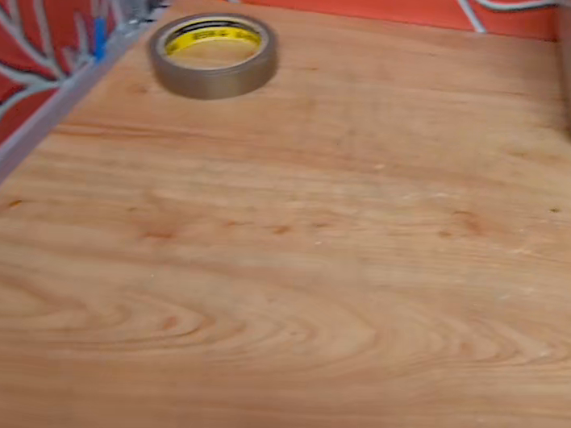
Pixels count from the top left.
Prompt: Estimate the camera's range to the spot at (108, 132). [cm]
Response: 42.2cm

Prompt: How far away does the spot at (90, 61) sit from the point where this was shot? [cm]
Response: 55.4cm

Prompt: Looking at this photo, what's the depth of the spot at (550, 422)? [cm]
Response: 23.0cm

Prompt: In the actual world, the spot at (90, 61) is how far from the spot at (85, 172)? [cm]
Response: 19.9cm

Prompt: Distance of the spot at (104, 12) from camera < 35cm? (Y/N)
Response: N

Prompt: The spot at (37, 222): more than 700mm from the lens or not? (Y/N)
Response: N

